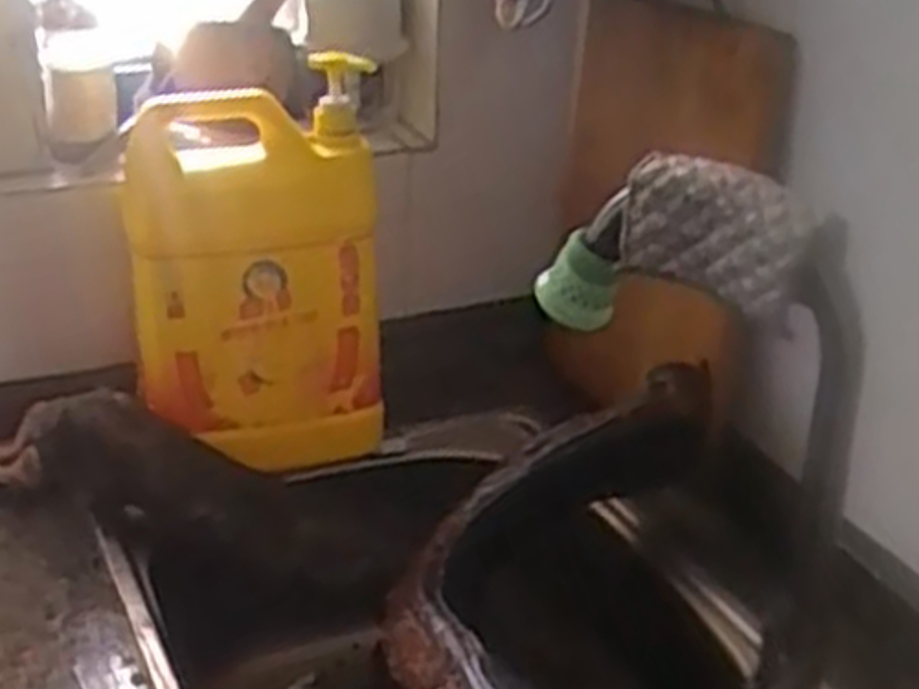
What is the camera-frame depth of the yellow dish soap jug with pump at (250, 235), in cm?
103.2
